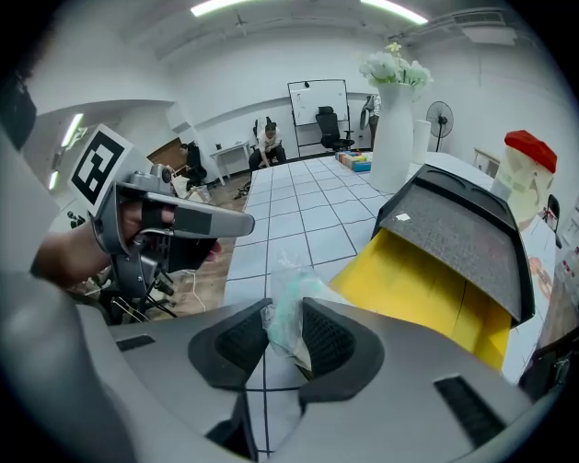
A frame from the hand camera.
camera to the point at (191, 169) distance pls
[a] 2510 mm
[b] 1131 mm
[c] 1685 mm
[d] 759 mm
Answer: [a] 2510 mm
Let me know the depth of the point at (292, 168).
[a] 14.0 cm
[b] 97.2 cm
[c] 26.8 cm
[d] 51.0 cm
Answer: [d] 51.0 cm
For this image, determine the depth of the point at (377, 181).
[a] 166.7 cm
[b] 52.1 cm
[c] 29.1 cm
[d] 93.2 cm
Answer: [c] 29.1 cm
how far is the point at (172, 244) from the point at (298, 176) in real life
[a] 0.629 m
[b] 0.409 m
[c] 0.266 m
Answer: [b] 0.409 m
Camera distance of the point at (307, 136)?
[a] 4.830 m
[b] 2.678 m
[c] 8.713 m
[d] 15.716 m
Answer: [b] 2.678 m
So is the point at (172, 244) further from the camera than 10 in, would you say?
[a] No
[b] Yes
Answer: [a] No
